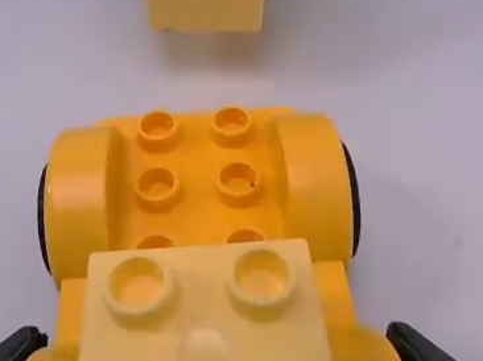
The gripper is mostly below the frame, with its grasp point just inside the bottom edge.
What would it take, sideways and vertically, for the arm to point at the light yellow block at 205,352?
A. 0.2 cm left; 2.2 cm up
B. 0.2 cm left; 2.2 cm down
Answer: A
